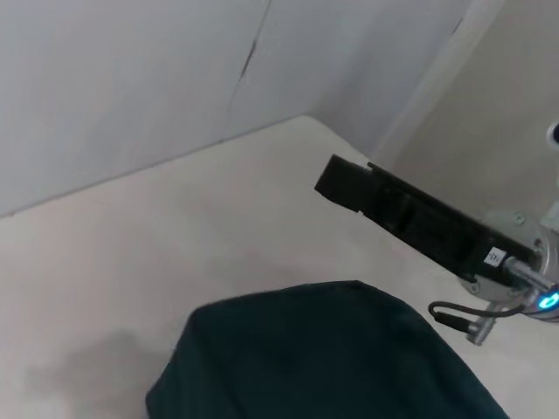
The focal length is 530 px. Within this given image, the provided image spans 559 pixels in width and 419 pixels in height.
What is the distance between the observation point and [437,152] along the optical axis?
5.491ft

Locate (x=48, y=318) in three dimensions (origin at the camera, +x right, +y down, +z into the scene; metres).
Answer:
(-0.177, 0.083, 0.422)

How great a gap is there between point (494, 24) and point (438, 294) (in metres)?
1.071

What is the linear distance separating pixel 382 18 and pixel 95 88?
1.731 ft

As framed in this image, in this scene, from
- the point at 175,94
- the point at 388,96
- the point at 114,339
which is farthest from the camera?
the point at 388,96

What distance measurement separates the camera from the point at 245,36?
564 mm

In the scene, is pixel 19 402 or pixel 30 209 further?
pixel 30 209

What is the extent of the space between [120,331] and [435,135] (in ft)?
4.610

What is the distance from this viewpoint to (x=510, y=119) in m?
1.523

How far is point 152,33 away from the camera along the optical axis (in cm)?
45.2

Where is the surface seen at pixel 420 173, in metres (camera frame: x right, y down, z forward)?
(0.476, -0.128, 1.737)

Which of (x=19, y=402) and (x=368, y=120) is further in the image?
(x=368, y=120)

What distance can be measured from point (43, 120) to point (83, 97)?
0.125ft

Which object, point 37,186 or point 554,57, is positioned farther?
point 554,57

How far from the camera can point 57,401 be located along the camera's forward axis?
14.99 inches

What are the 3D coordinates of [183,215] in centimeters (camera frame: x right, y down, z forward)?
(-9.7, 0.3, 56.9)

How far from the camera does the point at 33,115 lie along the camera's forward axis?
16.33 inches

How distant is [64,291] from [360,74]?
2.142 ft

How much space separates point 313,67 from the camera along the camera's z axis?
0.751 metres

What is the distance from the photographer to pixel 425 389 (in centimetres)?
33.8

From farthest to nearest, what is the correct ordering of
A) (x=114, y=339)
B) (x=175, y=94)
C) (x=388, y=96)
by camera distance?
(x=388, y=96) > (x=175, y=94) > (x=114, y=339)

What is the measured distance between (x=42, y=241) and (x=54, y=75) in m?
0.150

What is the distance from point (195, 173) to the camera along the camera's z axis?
2.050ft
